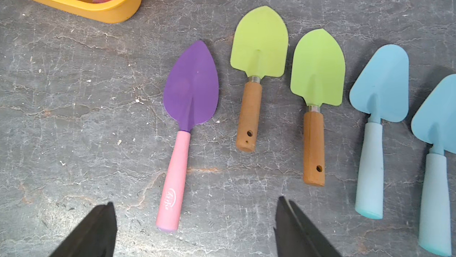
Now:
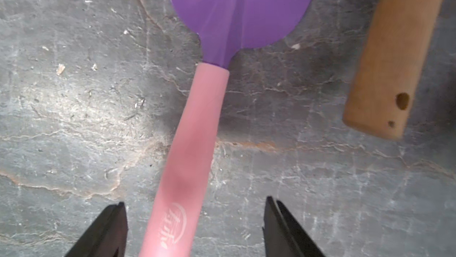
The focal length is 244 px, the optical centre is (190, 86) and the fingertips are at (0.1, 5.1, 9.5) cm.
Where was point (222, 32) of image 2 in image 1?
[185, 118]
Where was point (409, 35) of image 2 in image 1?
[248, 111]
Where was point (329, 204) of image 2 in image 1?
[251, 199]
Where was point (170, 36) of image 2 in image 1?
[165, 123]
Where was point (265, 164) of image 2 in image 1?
[215, 179]
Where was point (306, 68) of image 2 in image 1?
[224, 130]
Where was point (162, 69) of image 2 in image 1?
[163, 137]
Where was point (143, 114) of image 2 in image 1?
[155, 159]
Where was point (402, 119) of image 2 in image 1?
[251, 140]
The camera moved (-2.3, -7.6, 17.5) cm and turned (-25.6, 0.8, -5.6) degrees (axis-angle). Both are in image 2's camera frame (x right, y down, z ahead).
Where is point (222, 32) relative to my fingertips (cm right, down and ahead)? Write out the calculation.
In image 1: (185, 118)
Lens distortion: small
With the camera's turn undone = (185, 118) rotated by (25.6, -0.8, 5.6) degrees = (184, 5)
Parallax in x = 184 - 222 = -38 px
Pixels from centre = 184 - 190 = -6 px
Depth = (focal length * move right - pixels from centre * move ahead) / parallax = (244 * (-2.3) - (-6) * 17.5) / (-38) = (-561.2 - (-105)) / (-38) = -456.2 / (-38) = 12.0 cm
Right of the camera ≈ 1.5 cm
Down from the camera ≈ -2.4 cm
From the fingertips = (right, down, depth) - fingertips = (1.5, -2.4, 12.0) - (0.1, 5.1, 9.5) = (1.4, -7.5, 2.5) cm
Is that point where the fingertips would close? no
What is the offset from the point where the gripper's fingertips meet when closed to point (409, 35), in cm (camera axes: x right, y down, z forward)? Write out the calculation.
In image 1: (248, 111)
Lens distortion: small
With the camera's turn undone = (248, 111) rotated by (25.6, -0.8, 5.6) degrees = (250, 5)
Parallax in x = 250 - 409 = -159 px
Pixels from centre = 250 - 190 = 60 px
Depth = (focal length * move right - pixels from centre * move ahead) / parallax = (244 * (-2.3) - 60 * 17.5) / (-159) = (-561.2 - 1050) / (-159) = -1611.2 / (-159) = 10.1 cm
Right of the camera ≈ 9.1 cm
Down from the camera ≈ -1.9 cm
From the fingertips = (right, down, depth) - fingertips = (9.1, -1.9, 10.1) - (0.1, 5.1, 9.5) = (9.0, -7.0, 0.6) cm
Is that point where the fingertips would close? no
